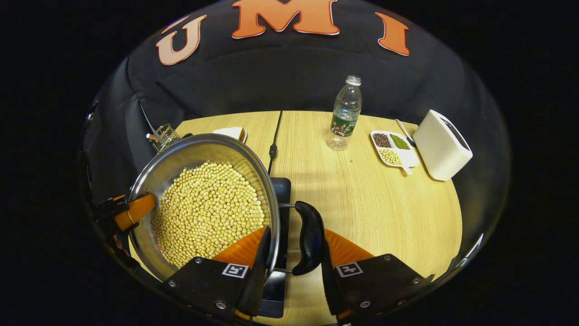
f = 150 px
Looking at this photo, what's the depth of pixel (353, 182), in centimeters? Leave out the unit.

31.1

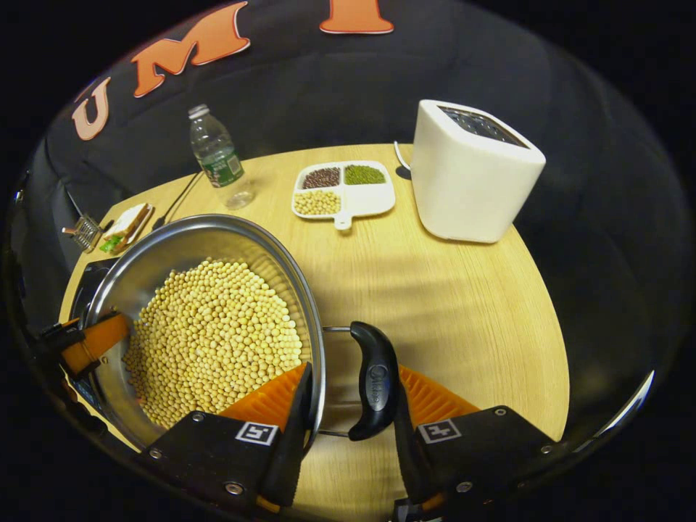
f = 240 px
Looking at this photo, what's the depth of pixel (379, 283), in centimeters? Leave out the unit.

26.6

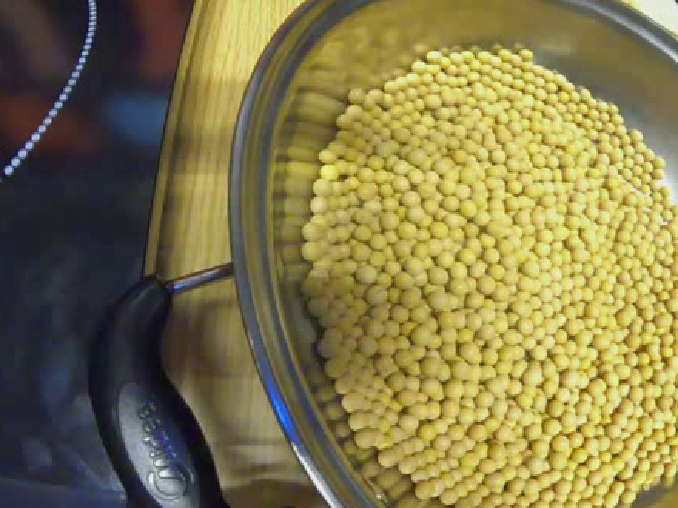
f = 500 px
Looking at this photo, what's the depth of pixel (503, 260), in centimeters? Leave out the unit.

17.6

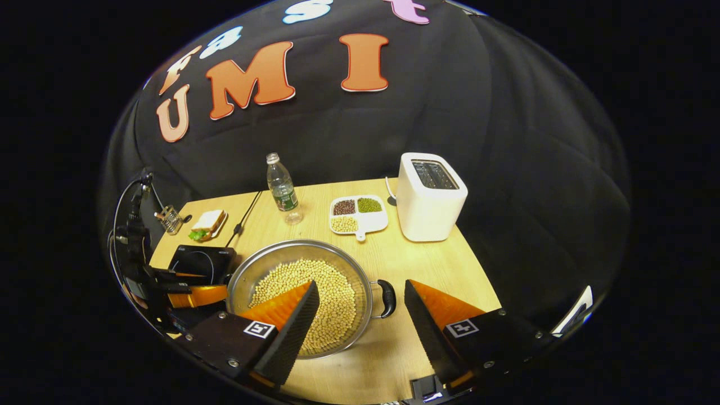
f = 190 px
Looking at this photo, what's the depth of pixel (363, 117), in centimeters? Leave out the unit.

51.4

